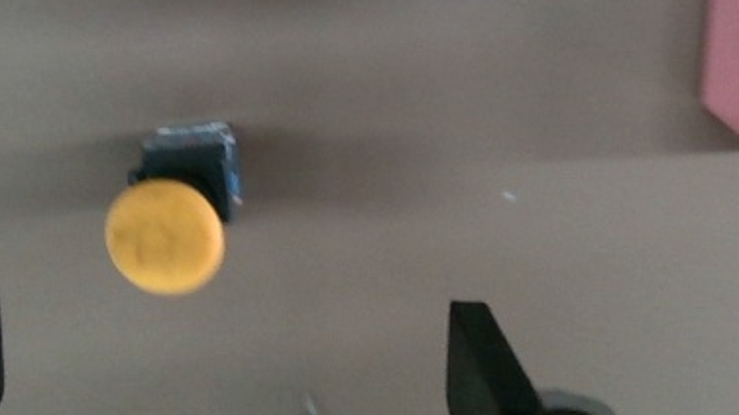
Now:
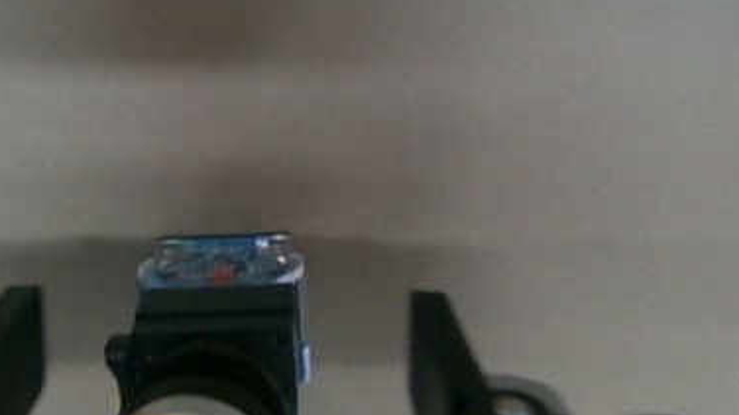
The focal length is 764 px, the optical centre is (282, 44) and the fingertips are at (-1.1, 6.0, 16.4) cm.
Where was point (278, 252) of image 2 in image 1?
[221, 131]
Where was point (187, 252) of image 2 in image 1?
[170, 134]
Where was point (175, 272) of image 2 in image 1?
[163, 143]
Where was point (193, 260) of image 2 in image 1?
[173, 137]
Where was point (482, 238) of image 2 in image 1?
[340, 122]
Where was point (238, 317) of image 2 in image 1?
[195, 155]
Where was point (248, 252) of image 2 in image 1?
[204, 132]
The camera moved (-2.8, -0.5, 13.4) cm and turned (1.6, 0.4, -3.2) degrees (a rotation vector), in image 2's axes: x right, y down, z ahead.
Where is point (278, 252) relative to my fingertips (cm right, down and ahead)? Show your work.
Same point in image 1: (221, 131)
Lens distortion: small
Corrected for the turn = (221, 131) rotated by (-1.6, -0.4, 3.2) degrees = (210, 149)
Disparity in y = 149 − 252 = -103 px
Pixels from centre = 149 − 44 = 105 px
Depth = (focal length × move down − pixels from centre × move ahead) ÷ disparity = (764 × (-0.5) − 105 × 13.4) ÷ (-103) = (-382 − 1407) ÷ (-103) = -1789 ÷ (-103) = 17.4 cm
Right of the camera = (x − centre x) × depth ÷ focal length = (278 − 282) × 17.4 ÷ 764 = -0.1 cm
Down from the camera = (y − centre y) × depth ÷ focal length = (252 − 44) × 17.4 ÷ 764 = 4.7 cm
From the fingertips = (right, down, depth) − fingertips = (-0.1, 4.7, 17.4) − (-1.1, 6.0, 16.4) = (1.0, -1.3, 1.0) cm
Between the fingers? maybe
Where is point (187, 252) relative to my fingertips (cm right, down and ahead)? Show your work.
Same point in image 1: (170, 134)
Lens distortion: small
Corrected for the turn = (170, 134) rotated by (-1.6, -0.4, 3.2) degrees = (159, 149)
Disparity in y = 149 − 252 = -103 px
Pixels from centre = 149 − 44 = 105 px
Depth = (focal length × move down − pixels from centre × move ahead) ÷ disparity = (764 × (-0.5) − 105 × 13.4) ÷ (-103) = (-382 − 1407) ÷ (-103) = -1789 ÷ (-103) = 17.4 cm
Right of the camera = (x − centre x) × depth ÷ focal length = (187 − 282) × 17.4 ÷ 764 = -2.2 cm
Down from the camera = (y − centre y) × depth ÷ focal length = (252 − 44) × 17.4 ÷ 764 = 4.7 cm
From the fingertips = (right, down, depth) − fingertips = (-2.2, 4.7, 17.4) − (-1.1, 6.0, 16.4) = (-1.1, -1.3, 1.0) cm
Between the fingers? maybe
